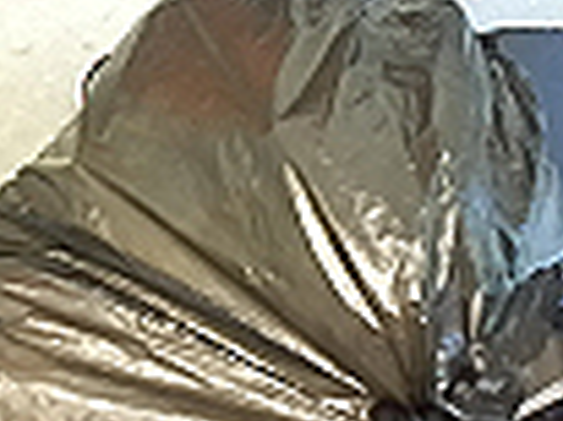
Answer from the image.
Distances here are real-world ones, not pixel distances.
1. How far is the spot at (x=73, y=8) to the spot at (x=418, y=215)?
Estimated: 74.6 centimeters.
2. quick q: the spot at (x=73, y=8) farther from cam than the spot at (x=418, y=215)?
yes
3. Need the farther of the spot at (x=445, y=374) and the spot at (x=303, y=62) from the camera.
The spot at (x=303, y=62) is the farther one.
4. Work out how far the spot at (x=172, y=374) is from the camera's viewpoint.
Close to 13.7 centimeters.
